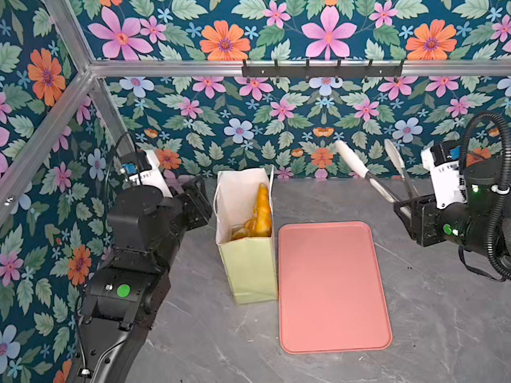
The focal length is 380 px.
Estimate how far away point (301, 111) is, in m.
1.07
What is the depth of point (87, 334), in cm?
42.7
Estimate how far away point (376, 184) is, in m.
0.64
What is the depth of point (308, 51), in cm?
93.3
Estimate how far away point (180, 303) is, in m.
0.96
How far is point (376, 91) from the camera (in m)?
1.02
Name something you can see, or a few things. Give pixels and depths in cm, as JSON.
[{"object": "pink silicone tray", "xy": [332, 294], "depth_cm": 97.2}, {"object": "black hook rail", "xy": [275, 72], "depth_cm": 93.7}]
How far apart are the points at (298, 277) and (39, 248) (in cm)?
59.8
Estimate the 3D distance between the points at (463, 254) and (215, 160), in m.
0.88
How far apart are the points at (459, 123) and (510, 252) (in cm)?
78.3
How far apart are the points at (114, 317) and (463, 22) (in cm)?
93.2
